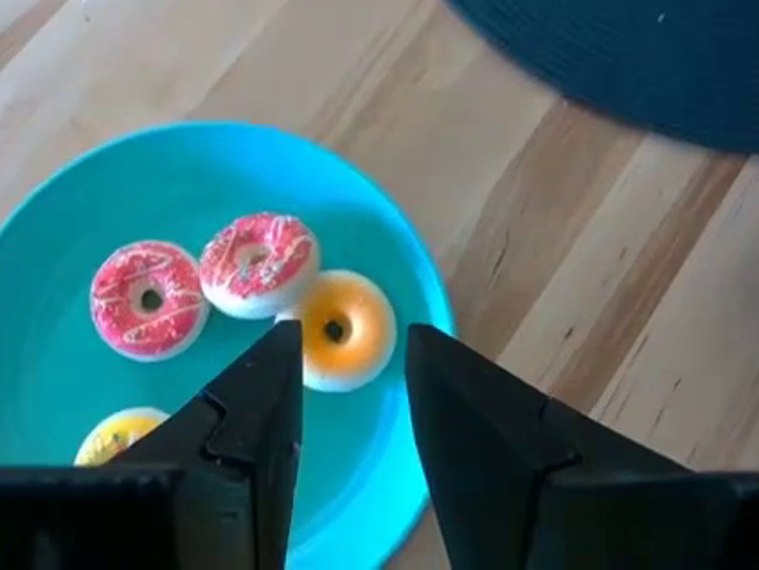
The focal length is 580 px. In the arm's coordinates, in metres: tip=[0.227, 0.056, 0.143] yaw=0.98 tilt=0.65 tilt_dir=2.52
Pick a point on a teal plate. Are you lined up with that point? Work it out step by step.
Teal plate: pixel (2, 283)
Spot straight below the gripper: (329, 398)
Offset right in the picture ≈ -0.143 m
Offset up in the picture ≈ 0.048 m
Picture right, in the arm's axes = (cos(yaw), sin(yaw)) = (cos(0.98), sin(0.98)) = (0.557, 0.830)
Picture up, in the arm's axes = (-sin(yaw), cos(yaw)) = (-0.830, 0.557)
Move = offset right * picture right + offset up * picture up = -0.143 * (0.557, 0.830) + 0.048 * (-0.830, 0.557) = (-0.119, -0.092) m
Goal = tip + move = (0.227, 0.056) + (-0.119, -0.092) = (0.108, -0.036) m
Length of the move = sqrt((-0.119)^2 + (-0.092)^2) = 0.150 m
Lined up (within 0.02 m)? 0.150 >= 0.02, so no
